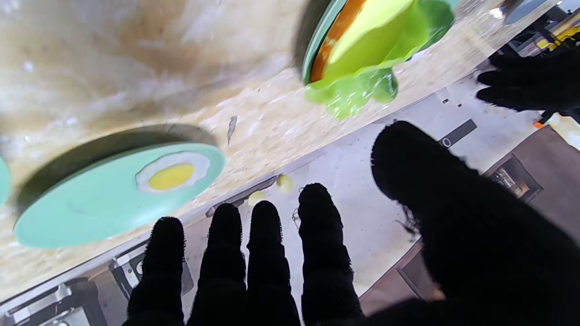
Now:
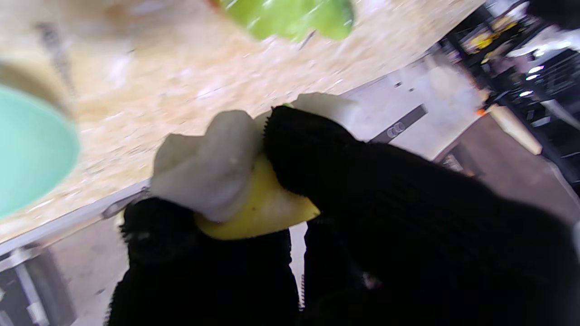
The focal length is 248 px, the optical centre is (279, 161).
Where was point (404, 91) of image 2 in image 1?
[452, 106]
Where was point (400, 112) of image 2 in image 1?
[448, 128]
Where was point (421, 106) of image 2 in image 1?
[470, 120]
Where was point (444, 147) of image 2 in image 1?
[496, 161]
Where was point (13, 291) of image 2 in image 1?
hidden
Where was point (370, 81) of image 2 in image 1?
[417, 100]
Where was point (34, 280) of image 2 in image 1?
hidden
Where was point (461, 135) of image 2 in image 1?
[516, 149]
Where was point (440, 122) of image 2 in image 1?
[491, 135]
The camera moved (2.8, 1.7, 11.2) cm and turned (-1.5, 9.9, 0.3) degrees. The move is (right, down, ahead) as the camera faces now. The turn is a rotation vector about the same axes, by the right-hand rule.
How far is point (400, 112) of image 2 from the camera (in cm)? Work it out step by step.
Match in image 1: (448, 128)
Lens distortion: small
Without the rotation = (448, 128) rotated by (1.5, -9.9, -0.3) degrees = (392, 124)
Disparity in y = 124 - 112 = 12 px
Pixels from centre = 124 - 161 = -37 px
Depth = (focal length * move down - pixels from centre * move ahead) / disparity = (248 * 1.7 - (-37) * 11.2) / 12 = (421.6 - (-414.4)) / 12 = 836 / 12 = 69.7 cm
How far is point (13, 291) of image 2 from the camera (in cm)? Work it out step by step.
Match in image 1: hidden, so can't triangulate
Depth by eye ≈ 27.1 cm
